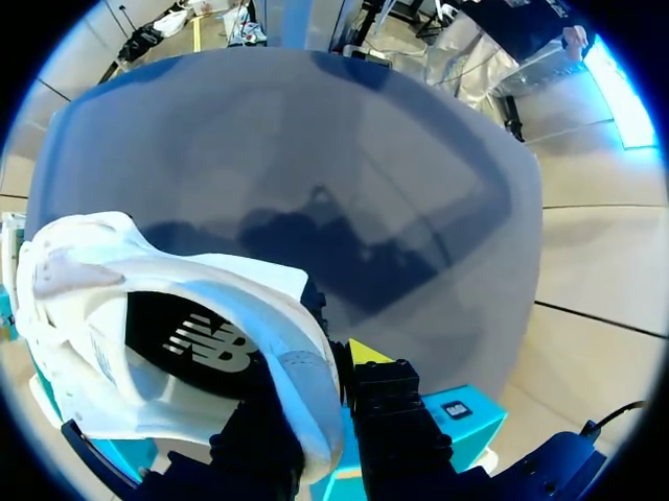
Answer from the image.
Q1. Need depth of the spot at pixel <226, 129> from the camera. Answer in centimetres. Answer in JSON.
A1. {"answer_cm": 26.7}

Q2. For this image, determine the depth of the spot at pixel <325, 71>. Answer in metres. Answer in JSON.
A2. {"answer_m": 0.287}

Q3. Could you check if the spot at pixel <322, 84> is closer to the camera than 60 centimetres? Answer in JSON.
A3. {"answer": true}

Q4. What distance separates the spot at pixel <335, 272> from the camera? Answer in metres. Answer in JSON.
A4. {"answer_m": 0.311}

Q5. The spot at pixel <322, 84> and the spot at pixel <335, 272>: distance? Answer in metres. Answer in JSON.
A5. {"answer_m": 0.314}

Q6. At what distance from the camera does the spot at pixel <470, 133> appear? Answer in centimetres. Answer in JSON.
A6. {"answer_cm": 35.0}

